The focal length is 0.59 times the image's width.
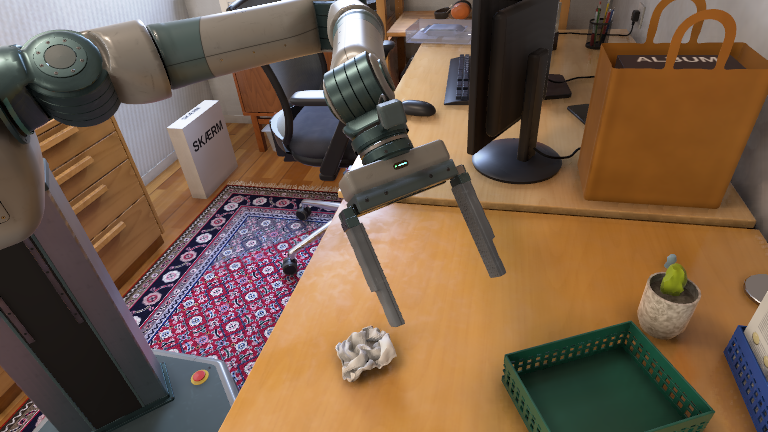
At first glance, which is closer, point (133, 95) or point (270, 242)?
point (133, 95)

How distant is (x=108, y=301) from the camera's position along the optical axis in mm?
1007

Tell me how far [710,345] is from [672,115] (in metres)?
0.41

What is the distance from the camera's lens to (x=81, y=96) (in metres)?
0.63

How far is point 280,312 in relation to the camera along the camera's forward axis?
180.5 centimetres

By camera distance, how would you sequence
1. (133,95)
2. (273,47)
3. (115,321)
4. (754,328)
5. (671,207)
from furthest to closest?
(115,321) > (671,207) > (273,47) > (133,95) > (754,328)

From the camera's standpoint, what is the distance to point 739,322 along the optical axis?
28.68 inches

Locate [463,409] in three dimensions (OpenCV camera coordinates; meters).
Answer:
(0.110, 0.269, 0.643)

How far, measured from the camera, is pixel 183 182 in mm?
2702

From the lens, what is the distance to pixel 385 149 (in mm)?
516

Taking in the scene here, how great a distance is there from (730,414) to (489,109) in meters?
0.65

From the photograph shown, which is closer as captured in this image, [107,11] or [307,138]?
[307,138]

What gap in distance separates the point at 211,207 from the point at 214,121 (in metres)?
0.48

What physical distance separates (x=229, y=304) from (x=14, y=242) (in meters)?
1.21

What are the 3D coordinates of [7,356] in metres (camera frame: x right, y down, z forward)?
(-0.771, 0.288, 0.947)

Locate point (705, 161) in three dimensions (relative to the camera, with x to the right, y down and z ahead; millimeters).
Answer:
(618, -105, 889)

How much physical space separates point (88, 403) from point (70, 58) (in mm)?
860

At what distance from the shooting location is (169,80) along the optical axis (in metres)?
0.71

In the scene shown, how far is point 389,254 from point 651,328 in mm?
461

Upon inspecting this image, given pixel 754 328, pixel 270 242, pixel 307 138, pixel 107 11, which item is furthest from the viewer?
pixel 107 11

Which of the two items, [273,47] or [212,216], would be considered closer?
[273,47]

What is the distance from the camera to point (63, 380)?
103.9 centimetres

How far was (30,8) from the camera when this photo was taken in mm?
1975
